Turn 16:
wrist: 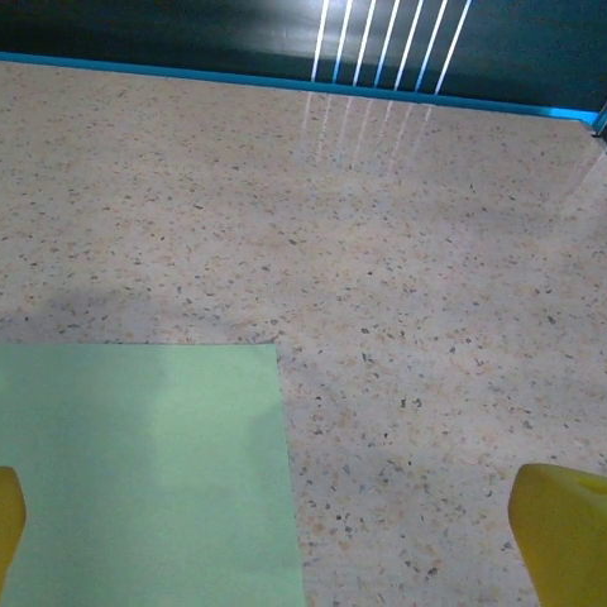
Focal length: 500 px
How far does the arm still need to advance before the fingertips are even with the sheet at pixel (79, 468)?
Approximately 64 mm.
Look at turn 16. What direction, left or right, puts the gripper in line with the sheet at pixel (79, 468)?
Going by the photo, left.
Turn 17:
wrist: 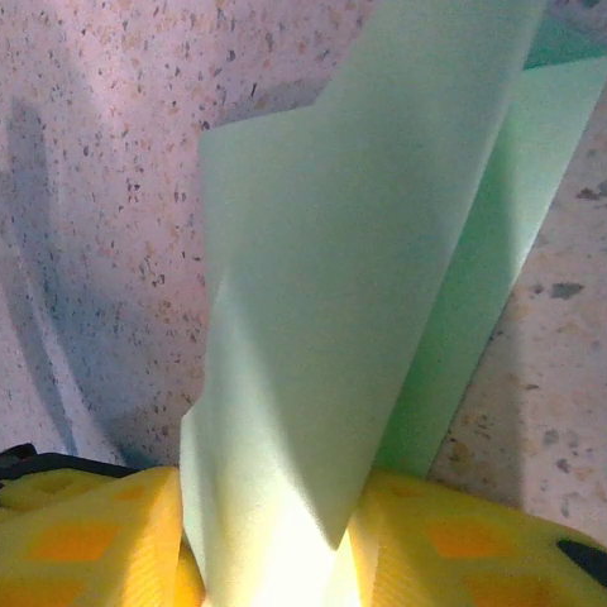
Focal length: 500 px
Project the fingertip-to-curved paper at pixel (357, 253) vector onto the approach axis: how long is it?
About 12 mm along the axis.
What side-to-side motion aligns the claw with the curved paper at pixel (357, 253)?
16 mm to the right, roughly.
